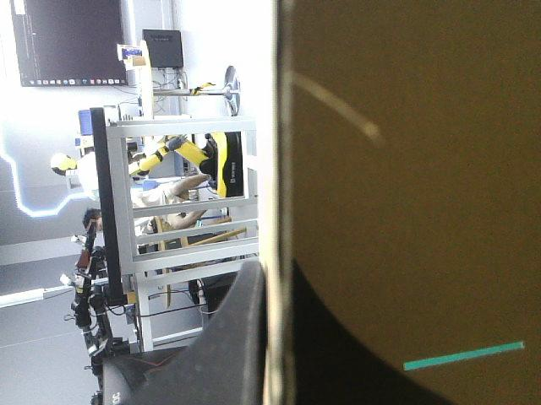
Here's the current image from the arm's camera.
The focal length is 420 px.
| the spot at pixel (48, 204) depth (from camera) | 535.7 cm |
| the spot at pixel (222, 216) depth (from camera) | 539.5 cm |
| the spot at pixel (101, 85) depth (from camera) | 557.2 cm |
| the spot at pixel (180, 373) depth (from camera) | 6.7 cm |
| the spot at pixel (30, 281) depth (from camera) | 453.8 cm |
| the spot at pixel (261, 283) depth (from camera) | 10.1 cm |
